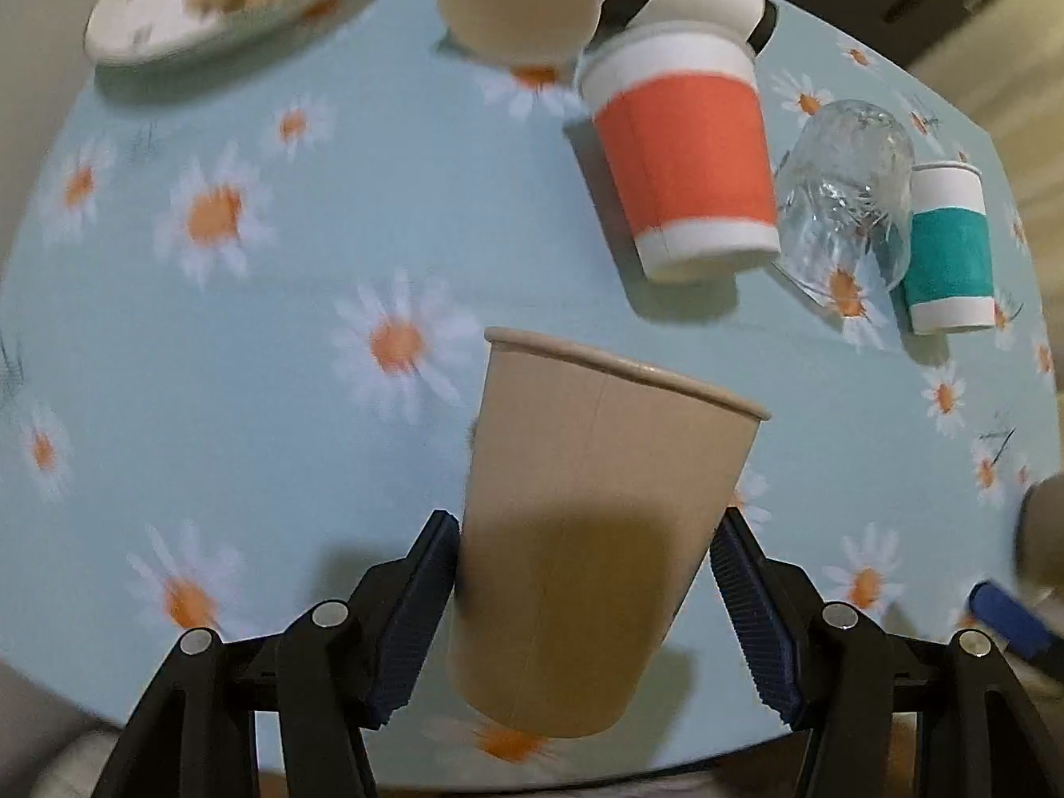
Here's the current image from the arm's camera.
- If the camera's view of one object were obstructed by the other after lining them up, which would be getting obstructed, the tan paper cup at [606, 465] or the orange-banded cup at [672, 93]?
(a) the tan paper cup
(b) the orange-banded cup
- b
- Sweeping a sheet leftward across the whole view, which ends up covered last: the teal-banded cup at [947, 284] or the orange-banded cup at [672, 93]?
(a) the orange-banded cup
(b) the teal-banded cup
- a
- With only the camera's flash lighting them and equally reflective surfaces, which should I tell someone will look dimmer, the tan paper cup at [606, 465] or the orange-banded cup at [672, 93]?
(a) the tan paper cup
(b) the orange-banded cup
- b
- If a vertical line is drawn on the image halfway between the orange-banded cup at [672, 93] and the teal-banded cup at [947, 284], is the teal-banded cup at [947, 284] to its left or right?
(a) right
(b) left
- a
